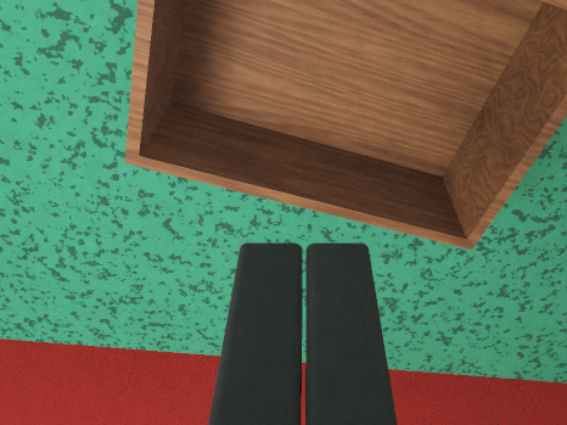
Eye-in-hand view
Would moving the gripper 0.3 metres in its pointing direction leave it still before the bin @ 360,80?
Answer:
no
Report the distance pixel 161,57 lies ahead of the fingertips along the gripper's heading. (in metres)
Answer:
About 0.142 metres, forward only.
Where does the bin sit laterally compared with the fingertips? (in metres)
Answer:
From here, 0.031 metres to the right.
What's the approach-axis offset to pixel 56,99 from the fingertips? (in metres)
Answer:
0.186 metres.
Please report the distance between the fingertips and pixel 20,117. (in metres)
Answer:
It's 0.261 metres.
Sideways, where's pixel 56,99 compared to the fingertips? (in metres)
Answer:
I'd say 0.148 metres to the left.
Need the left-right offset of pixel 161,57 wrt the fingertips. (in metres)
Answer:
Something like 0.067 metres to the left.
